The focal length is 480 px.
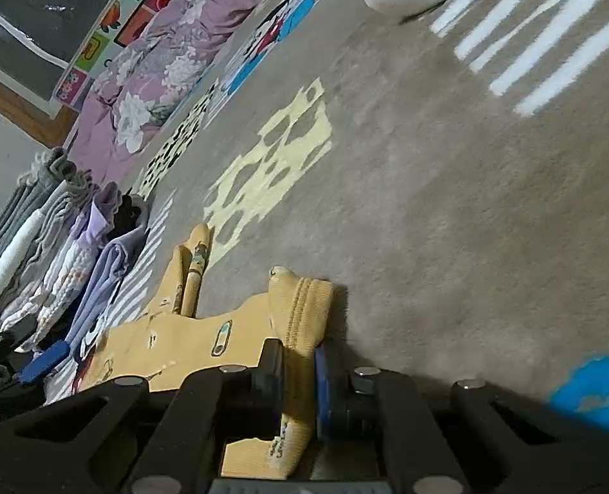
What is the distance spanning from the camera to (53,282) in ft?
1.787

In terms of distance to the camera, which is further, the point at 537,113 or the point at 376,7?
the point at 376,7

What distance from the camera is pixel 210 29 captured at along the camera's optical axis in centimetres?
122.4

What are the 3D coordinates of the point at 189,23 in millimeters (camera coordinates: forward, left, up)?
(1268, 336, 654)

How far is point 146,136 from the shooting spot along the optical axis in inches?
53.41

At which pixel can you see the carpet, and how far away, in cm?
(497,202), 12.9 cm

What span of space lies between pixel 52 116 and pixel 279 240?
1918 mm

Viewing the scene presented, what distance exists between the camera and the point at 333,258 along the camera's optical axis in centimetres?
18.7

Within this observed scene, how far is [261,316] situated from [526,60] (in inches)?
5.46

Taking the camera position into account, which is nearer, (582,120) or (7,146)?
(582,120)

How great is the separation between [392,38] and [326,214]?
0.417 ft

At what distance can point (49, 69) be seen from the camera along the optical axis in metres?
1.616

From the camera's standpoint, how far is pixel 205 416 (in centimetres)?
7.6

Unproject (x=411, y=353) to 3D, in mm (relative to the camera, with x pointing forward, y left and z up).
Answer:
(126, -29, -29)

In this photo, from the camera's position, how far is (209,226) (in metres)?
0.351

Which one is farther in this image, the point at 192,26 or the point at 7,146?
the point at 7,146

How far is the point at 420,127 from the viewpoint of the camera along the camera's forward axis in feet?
0.609

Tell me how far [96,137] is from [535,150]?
164.6 cm
